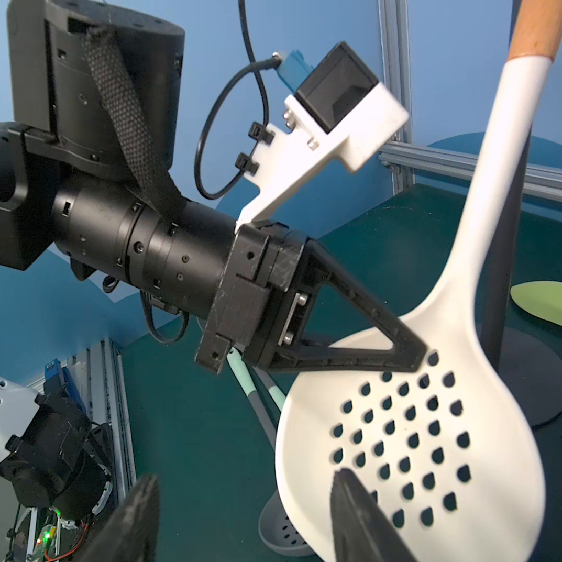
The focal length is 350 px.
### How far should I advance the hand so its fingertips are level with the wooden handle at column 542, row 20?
4.7 inches

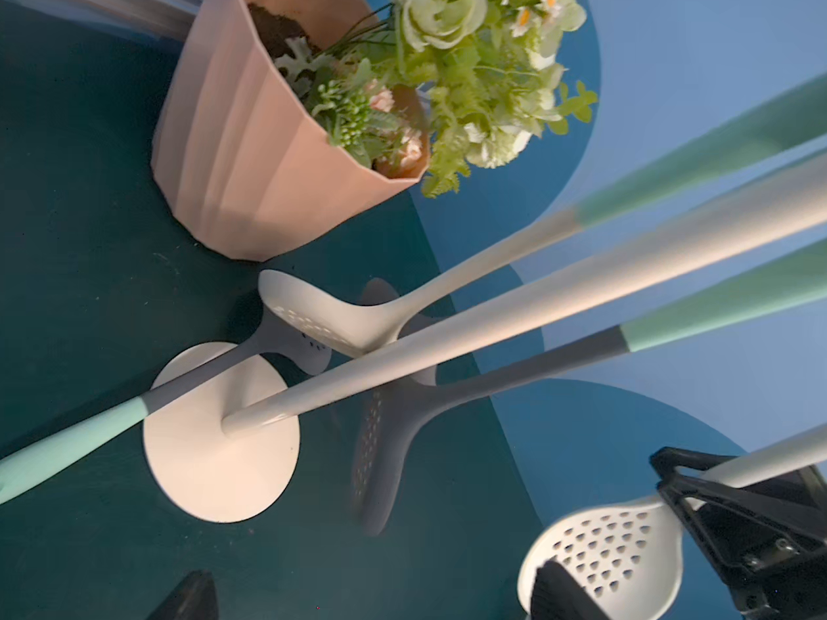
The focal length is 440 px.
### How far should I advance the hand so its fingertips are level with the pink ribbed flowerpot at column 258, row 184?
10.5 inches

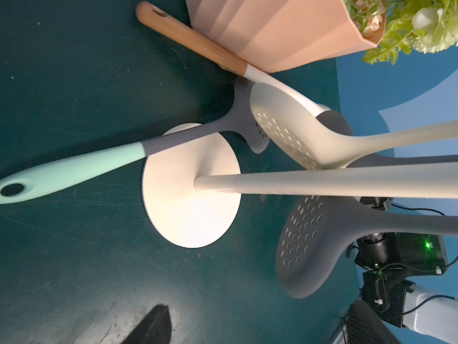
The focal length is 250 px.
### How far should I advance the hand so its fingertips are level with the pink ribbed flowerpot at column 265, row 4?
7.9 inches

